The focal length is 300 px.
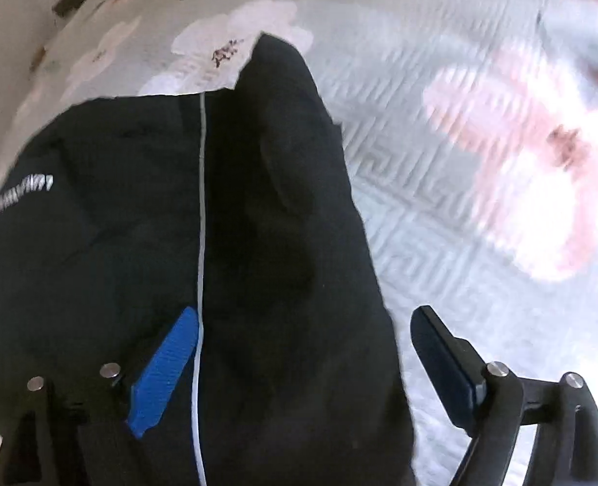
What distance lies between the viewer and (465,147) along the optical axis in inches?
6.80

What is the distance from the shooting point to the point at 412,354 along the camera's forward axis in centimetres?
15.5

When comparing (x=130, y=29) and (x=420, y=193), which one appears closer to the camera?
(x=420, y=193)

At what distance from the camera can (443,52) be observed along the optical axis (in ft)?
0.64

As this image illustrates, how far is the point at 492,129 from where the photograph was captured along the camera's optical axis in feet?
0.56

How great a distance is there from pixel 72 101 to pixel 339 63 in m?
0.48

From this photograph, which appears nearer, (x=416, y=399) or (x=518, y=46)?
(x=416, y=399)

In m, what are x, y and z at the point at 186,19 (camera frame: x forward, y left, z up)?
(0.319, 0.166, 0.320)

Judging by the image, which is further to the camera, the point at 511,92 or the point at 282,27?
the point at 282,27

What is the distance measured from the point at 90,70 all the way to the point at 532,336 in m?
0.70

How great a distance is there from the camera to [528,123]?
161 mm

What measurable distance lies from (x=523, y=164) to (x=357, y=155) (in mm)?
120

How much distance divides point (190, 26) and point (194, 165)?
0.29 m

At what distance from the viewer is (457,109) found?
18.0 cm

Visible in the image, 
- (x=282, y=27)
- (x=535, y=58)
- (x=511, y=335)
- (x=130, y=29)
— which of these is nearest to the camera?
(x=511, y=335)

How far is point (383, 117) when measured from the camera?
19.5cm

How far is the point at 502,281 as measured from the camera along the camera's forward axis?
0.15 meters

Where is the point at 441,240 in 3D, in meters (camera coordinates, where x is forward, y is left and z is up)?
(0.166, -0.086, 0.001)

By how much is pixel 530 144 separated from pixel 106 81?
0.54 m

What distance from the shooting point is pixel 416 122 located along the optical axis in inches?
7.36

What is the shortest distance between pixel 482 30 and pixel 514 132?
0.411 feet

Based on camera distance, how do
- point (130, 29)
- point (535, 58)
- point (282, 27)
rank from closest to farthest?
point (535, 58), point (282, 27), point (130, 29)

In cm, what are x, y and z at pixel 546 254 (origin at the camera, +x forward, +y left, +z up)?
(14.1, -15.7, -1.0)
